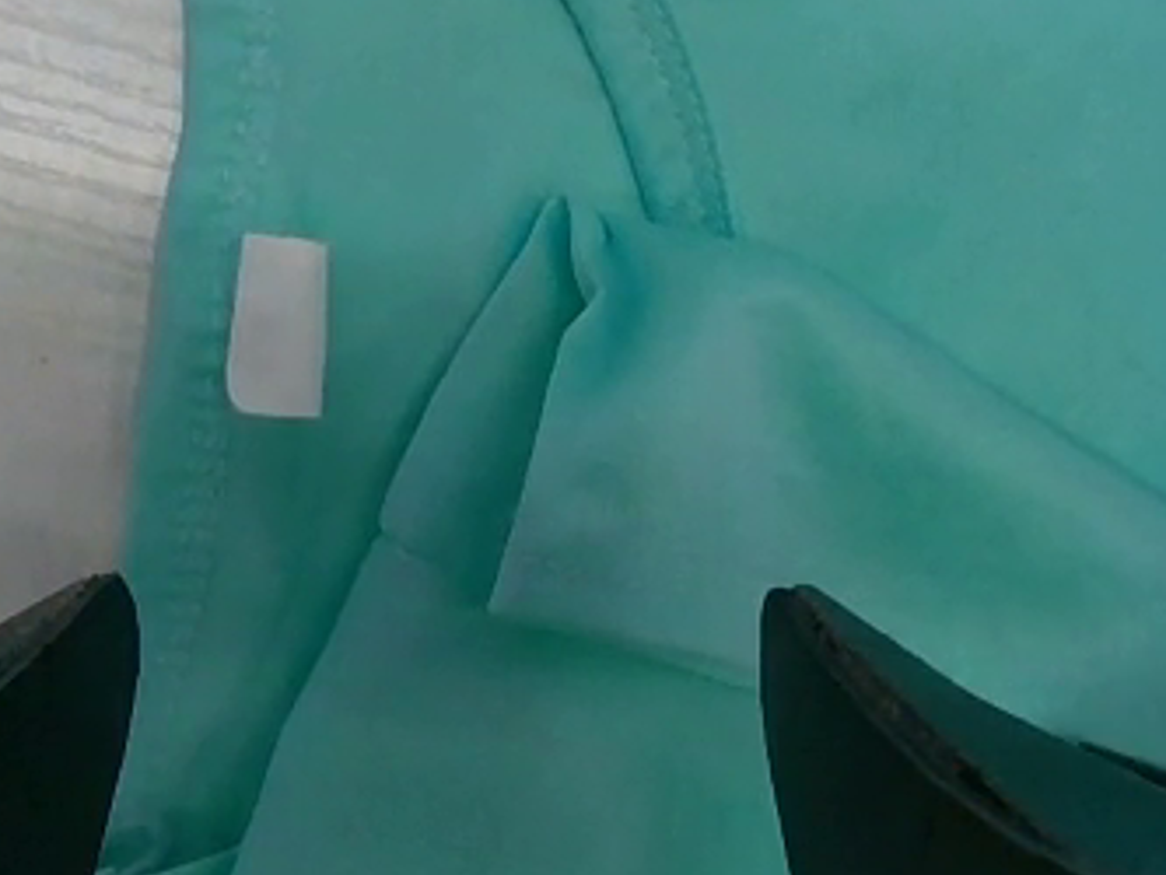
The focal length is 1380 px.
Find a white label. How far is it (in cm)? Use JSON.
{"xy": [274, 365], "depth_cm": 20.6}
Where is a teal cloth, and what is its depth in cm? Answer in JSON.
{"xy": [943, 110], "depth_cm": 23.3}
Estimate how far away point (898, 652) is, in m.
0.120
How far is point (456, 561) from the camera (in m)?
0.212
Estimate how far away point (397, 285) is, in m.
0.210
